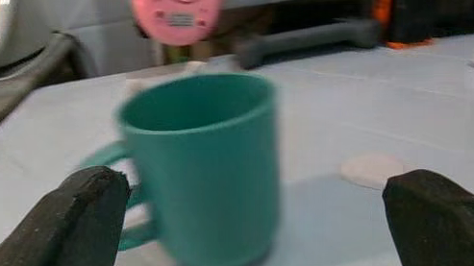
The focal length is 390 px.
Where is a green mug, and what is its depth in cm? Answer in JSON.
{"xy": [200, 132], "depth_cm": 16.0}
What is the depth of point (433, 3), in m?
0.480
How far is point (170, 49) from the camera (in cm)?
61.4
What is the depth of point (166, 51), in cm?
60.8
